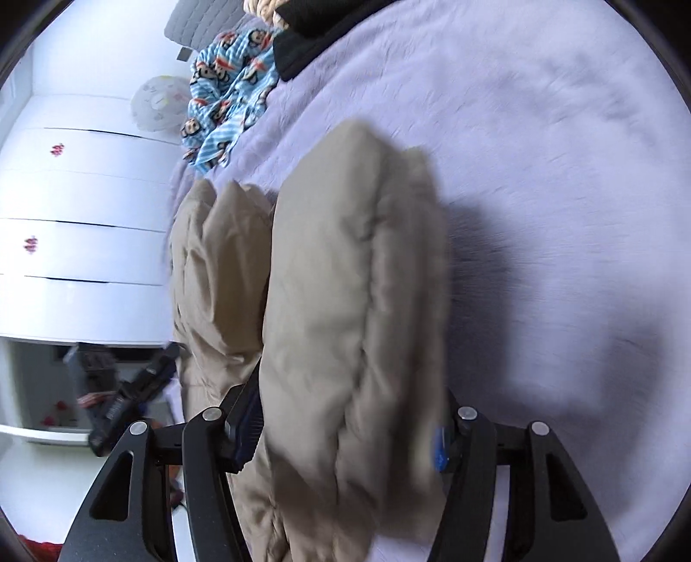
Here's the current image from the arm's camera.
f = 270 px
(1) Is the distance from the camera to the jacket at column 346, row 303 smaller than the distance from the camera to point column 144, row 308? Answer yes or no.
Solution: Yes.
(2) In this picture, how far from the camera is point column 362, row 506?
Solution: Around 2.7 inches.
(3) Looking at this photo, is point column 332, row 500 or point column 169, row 210 farther from where the picture was taken?
Solution: Point column 169, row 210.
